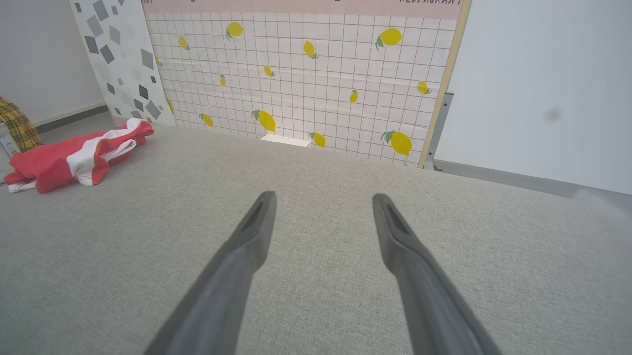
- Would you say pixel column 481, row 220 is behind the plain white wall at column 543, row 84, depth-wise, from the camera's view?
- Nope.
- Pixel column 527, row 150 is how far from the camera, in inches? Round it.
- It's about 37 in away.
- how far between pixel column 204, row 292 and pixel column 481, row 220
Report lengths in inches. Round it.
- ~15 in
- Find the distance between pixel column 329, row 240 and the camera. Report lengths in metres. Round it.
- Roughly 0.29 m from the viewpoint.
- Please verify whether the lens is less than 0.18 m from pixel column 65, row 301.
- Nope.
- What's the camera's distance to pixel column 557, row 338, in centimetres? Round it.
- Around 21 cm.
